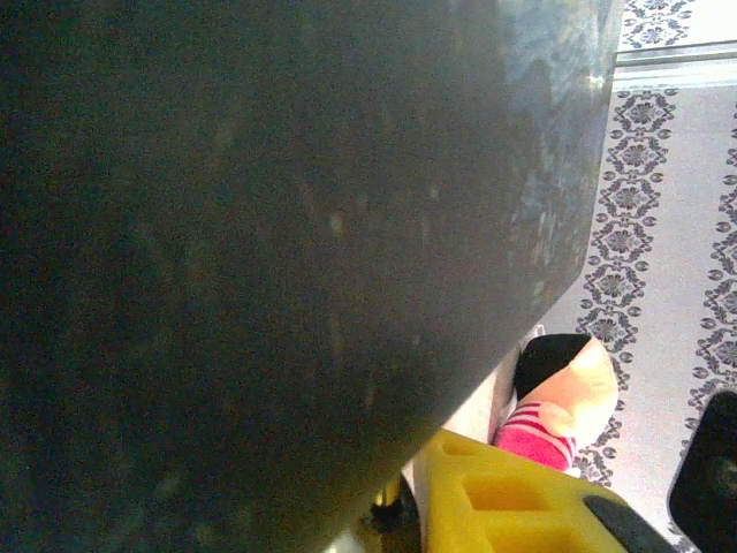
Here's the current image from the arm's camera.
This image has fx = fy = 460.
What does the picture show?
A large dark surface fills most of this sideways close-up, with a yellow part with openings at the bottom and a soft-looking pink, peach and black figure against a wall with ornate patterned stripes.

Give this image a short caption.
Dark surface close-up beside patterned wallpaper

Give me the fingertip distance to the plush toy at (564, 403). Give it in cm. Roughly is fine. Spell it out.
Thirty-eight centimetres

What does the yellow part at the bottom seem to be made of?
It seems to be made of plastic.

